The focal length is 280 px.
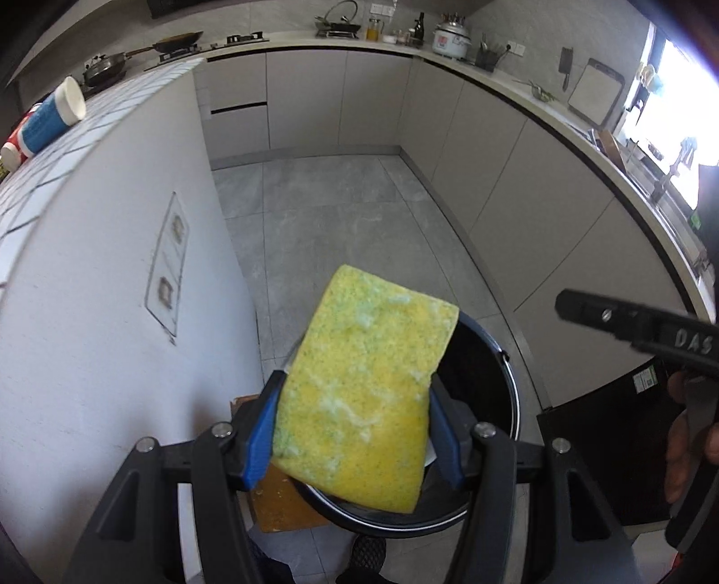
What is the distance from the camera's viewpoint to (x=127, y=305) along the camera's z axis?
173 mm

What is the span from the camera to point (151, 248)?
0.750 feet

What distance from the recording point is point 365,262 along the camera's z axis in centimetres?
118.0

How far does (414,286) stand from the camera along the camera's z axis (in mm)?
1142

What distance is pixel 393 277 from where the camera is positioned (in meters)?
1.16

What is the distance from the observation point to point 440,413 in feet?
0.29

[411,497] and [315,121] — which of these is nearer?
[411,497]

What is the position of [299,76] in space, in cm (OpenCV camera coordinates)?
(-28.0, -124.6, 107.6)

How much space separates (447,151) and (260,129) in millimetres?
1077

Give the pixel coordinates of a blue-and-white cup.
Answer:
[56, 119]

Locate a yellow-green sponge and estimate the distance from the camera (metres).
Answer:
(366, 391), 0.103 metres

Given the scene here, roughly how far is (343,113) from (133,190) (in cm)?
160.3

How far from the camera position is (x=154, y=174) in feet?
0.70

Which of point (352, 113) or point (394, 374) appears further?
point (352, 113)

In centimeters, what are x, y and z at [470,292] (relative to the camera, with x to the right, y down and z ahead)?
(53.9, -6.8, 116.3)

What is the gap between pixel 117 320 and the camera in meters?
0.15

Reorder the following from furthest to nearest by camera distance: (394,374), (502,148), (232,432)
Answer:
(502,148) → (394,374) → (232,432)

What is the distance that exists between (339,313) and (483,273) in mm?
1244

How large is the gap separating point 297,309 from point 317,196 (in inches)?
27.37
